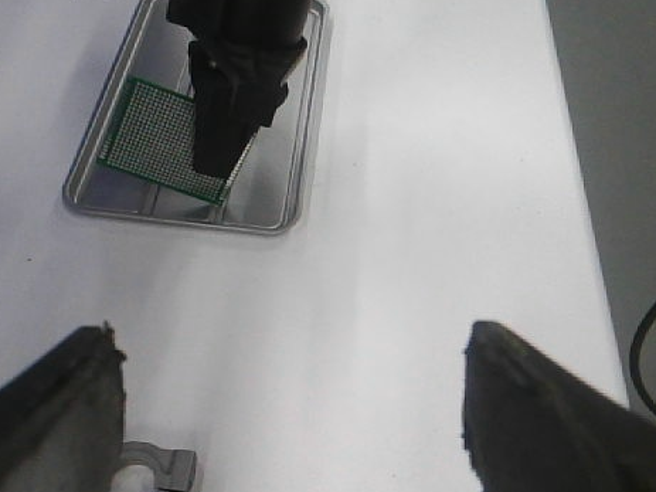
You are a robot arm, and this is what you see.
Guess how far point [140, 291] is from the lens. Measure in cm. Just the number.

38.9

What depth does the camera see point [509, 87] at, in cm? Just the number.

50.7

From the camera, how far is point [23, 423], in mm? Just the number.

80

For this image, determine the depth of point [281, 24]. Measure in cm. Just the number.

33.1

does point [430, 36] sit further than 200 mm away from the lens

yes

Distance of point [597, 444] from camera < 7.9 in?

yes

